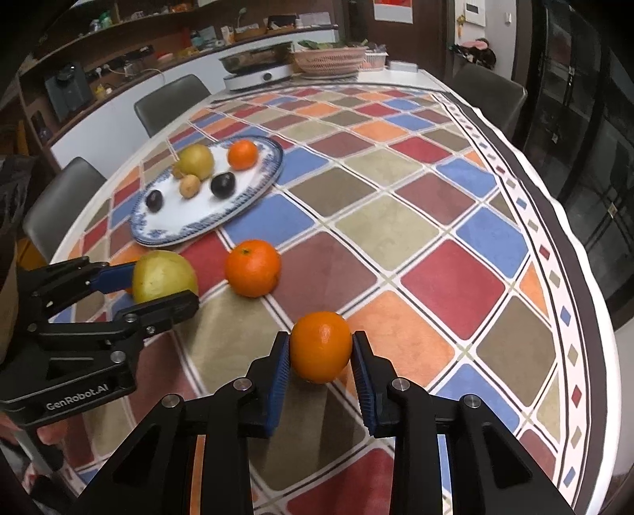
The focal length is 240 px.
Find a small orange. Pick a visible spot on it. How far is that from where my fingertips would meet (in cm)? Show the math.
Where the fingertips would meet: pixel (322, 340), depth: about 12.9 cm
Small orange: pixel (320, 336), depth: about 10.2 cm
Forward = object depth - fingertip depth = 10.2 - 12.9 = -2.7 cm
Right of the fingertips: about -0.1 cm
Down from the fingertips: about -0.9 cm
Total distance = sqrt(forward^2 + right^2 + down^2) = sqrt((-2.7)^2 + (-0.1)^2 + (-0.9)^2) = 2.8 cm
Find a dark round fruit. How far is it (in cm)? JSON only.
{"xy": [223, 185], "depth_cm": 23.2}
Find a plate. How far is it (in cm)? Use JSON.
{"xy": [181, 218], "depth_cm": 23.9}
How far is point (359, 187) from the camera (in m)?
0.236
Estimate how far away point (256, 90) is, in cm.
59.8
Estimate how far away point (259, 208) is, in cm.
23.2
